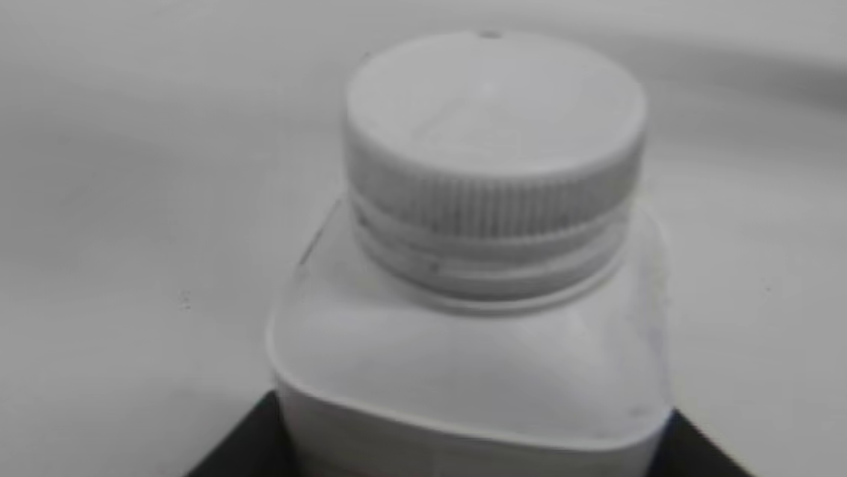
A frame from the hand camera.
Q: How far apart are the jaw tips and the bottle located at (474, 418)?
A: About 3.1 cm.
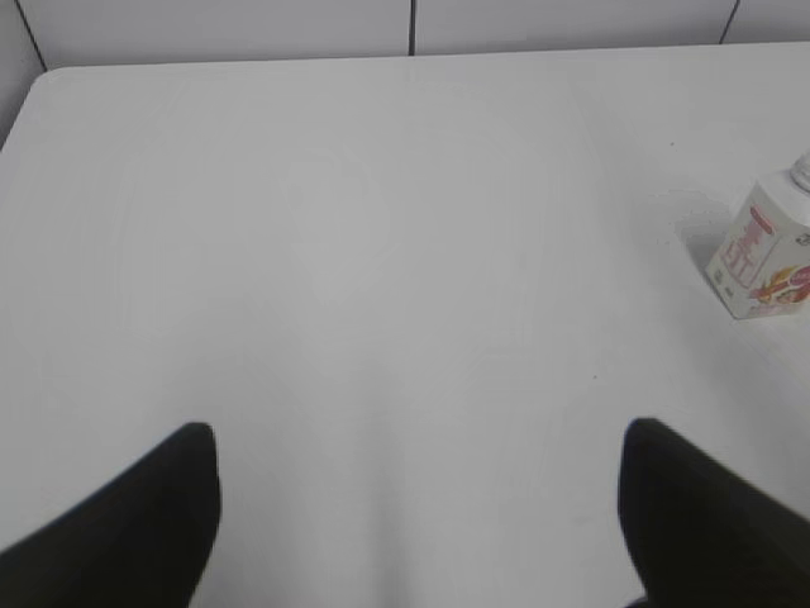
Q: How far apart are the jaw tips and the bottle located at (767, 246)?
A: About 38.7 cm.
